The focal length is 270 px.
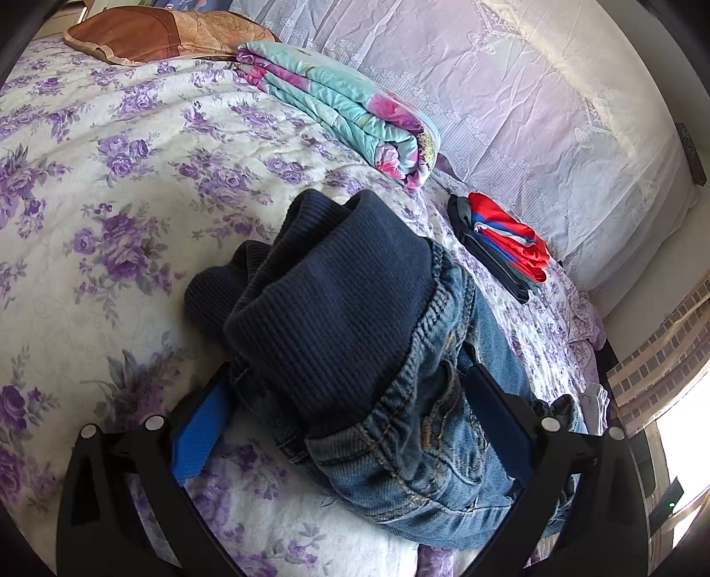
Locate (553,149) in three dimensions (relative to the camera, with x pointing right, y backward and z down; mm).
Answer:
(624, -590, -441)

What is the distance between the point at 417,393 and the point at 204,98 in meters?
0.310

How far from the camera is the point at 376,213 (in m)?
0.091

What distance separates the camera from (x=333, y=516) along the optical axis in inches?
2.93

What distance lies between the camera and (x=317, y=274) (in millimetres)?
71

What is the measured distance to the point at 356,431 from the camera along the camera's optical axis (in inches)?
2.41

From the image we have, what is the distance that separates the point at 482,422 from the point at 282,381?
0.071 meters

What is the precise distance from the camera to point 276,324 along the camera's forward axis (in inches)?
2.52

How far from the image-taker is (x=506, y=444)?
0.217 ft

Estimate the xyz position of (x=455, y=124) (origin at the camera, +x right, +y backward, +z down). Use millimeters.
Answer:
(305, -660, -495)

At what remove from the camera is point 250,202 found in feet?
0.546

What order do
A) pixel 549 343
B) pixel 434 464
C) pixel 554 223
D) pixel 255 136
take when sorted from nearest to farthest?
pixel 434 464 < pixel 255 136 < pixel 549 343 < pixel 554 223

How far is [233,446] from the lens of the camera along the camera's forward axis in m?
0.075

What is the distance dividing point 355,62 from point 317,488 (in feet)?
2.995

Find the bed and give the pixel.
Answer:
(111,177)

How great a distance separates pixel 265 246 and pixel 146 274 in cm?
5.7

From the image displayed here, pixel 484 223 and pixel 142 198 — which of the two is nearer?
pixel 142 198

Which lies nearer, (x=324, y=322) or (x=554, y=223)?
(x=324, y=322)
